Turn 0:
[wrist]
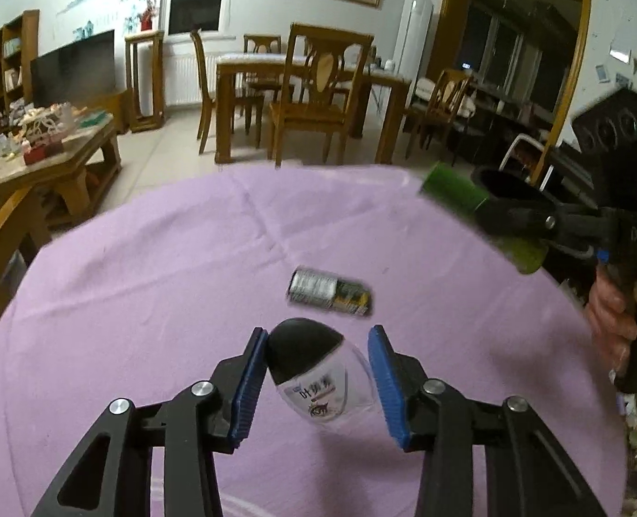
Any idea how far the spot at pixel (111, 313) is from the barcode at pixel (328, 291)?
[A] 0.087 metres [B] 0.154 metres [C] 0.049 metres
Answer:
B
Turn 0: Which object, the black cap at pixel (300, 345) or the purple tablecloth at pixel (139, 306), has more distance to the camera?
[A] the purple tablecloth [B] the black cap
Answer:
A
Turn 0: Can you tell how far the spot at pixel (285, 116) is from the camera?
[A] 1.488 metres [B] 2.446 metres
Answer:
A
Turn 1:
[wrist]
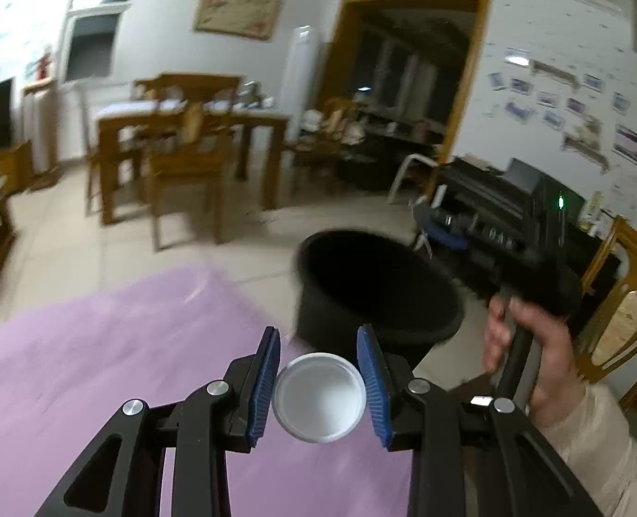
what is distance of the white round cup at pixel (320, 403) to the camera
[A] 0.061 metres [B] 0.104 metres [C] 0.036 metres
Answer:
B
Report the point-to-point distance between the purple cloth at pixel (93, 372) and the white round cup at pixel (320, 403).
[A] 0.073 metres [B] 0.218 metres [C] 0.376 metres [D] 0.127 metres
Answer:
B
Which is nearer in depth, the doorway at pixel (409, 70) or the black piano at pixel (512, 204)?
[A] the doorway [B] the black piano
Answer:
B
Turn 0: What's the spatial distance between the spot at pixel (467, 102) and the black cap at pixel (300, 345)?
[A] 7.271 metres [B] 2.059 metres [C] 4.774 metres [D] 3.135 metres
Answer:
D
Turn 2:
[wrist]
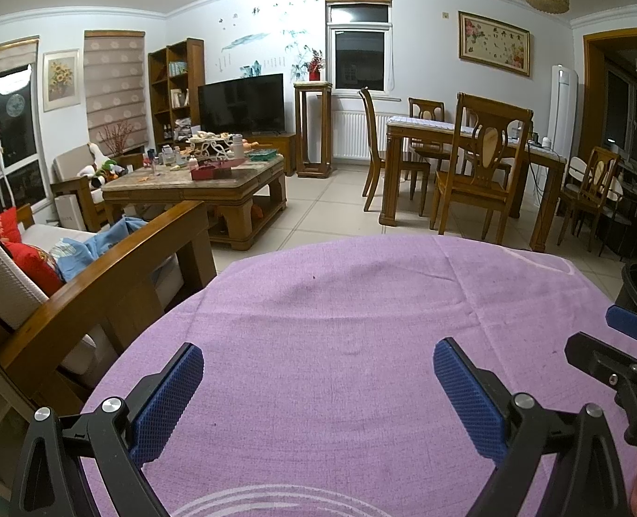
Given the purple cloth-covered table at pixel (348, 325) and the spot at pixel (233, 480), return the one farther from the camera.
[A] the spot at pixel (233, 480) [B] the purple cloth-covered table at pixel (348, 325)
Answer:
B
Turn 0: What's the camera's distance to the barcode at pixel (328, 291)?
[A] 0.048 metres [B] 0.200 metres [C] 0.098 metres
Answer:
B
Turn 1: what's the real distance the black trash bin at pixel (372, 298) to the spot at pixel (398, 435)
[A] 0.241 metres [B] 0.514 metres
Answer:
B
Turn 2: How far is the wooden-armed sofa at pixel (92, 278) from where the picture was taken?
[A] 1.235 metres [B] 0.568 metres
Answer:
B
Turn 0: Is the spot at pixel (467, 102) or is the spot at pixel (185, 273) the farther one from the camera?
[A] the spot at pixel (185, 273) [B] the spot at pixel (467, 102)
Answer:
B
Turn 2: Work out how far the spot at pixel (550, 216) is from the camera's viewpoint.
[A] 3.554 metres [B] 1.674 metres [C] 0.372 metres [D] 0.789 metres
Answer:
B
